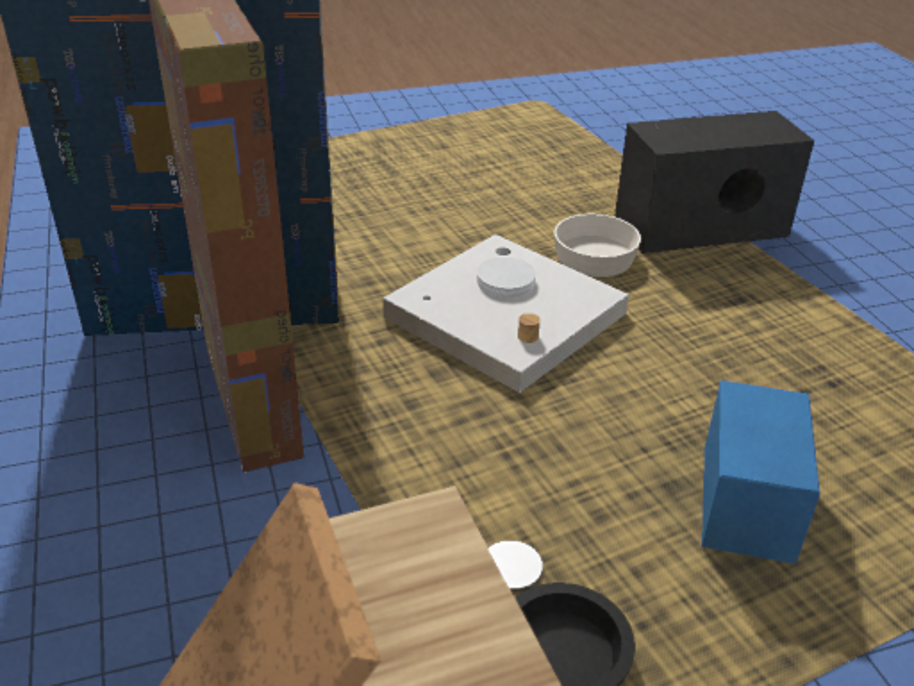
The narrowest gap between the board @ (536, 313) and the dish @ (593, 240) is 1.2 centimetres.
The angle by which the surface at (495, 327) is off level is 0°.
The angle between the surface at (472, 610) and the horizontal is 0°.
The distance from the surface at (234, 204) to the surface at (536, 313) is 20.8 centimetres.
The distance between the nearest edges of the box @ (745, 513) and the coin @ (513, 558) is 6.9 centimetres.
